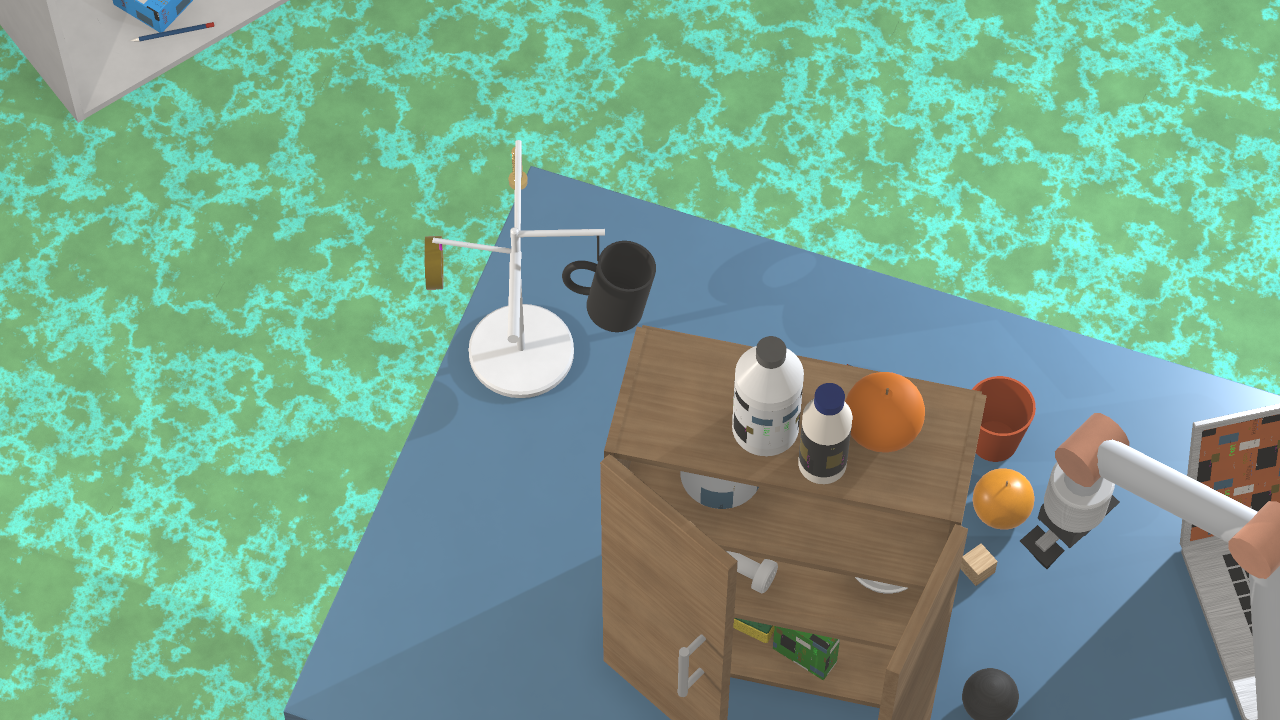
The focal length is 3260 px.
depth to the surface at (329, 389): 4.71 meters.
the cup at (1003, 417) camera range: 3.91 meters.
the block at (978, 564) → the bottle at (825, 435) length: 0.61 meters.
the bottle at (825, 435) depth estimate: 3.24 meters.
